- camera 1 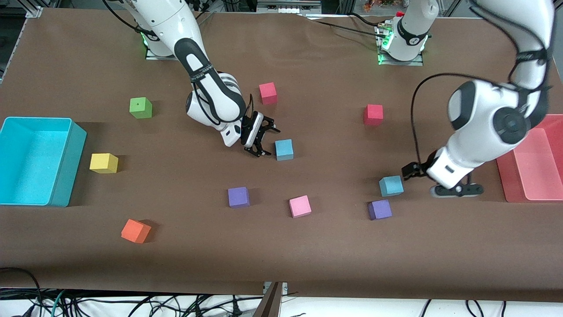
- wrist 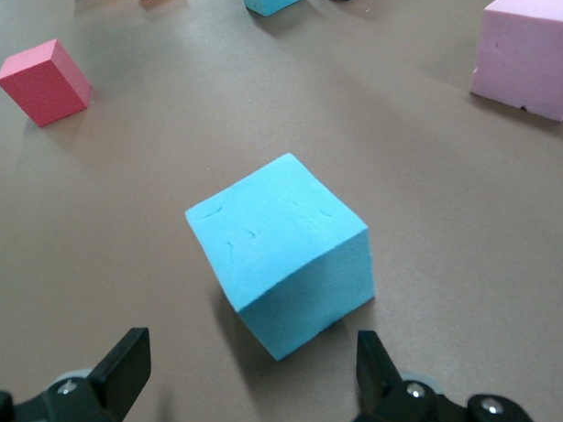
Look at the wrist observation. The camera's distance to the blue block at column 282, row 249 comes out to 5.6 inches.
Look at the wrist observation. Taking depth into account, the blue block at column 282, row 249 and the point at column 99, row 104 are 14.2 inches apart.
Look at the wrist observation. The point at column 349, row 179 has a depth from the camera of 9.5 inches.
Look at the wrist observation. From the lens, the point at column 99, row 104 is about 15.9 inches away.
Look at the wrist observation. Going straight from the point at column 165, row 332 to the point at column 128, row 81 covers 13.5 inches.
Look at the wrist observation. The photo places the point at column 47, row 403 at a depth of 3.9 inches.
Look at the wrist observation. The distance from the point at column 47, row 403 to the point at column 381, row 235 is 6.7 inches.
